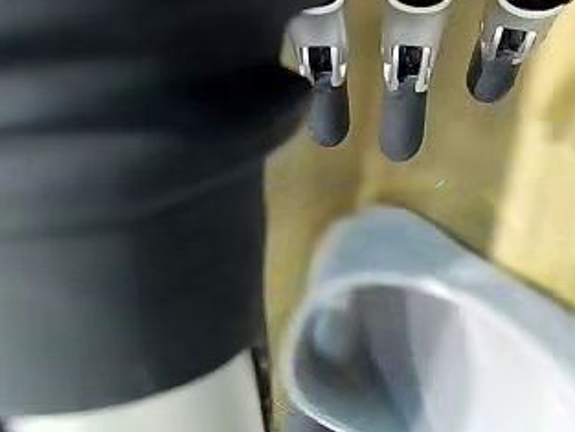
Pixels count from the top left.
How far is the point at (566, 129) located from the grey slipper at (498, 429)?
113 mm.
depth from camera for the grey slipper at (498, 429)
205 mm.
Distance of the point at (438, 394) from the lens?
230 mm.
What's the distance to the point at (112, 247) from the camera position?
52 mm.
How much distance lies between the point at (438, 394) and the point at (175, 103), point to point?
212 mm.
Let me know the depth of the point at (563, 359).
177 mm.
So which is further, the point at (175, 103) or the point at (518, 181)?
The point at (518, 181).
